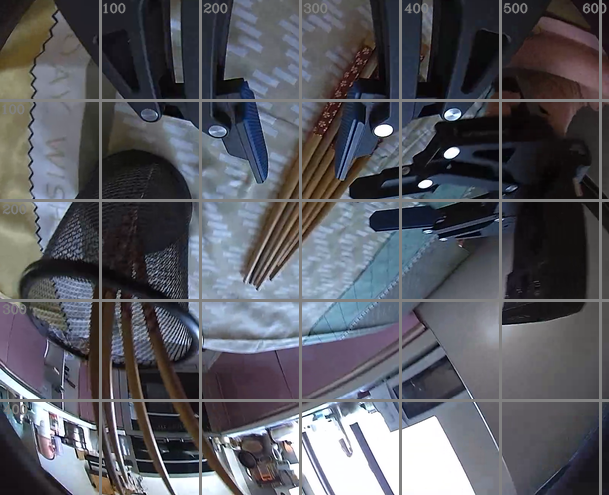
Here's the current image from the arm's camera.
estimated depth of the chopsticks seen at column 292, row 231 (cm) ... 19.0
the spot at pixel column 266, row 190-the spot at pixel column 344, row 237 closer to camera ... spot at pixel column 266, row 190
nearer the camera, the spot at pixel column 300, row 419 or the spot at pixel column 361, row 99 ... spot at pixel column 361, row 99
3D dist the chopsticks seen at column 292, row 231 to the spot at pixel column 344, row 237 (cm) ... 6.0
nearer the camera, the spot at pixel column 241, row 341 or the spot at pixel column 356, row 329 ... spot at pixel column 241, row 341
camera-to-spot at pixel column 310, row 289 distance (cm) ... 26.3
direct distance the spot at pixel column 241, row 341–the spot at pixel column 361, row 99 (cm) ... 30.1
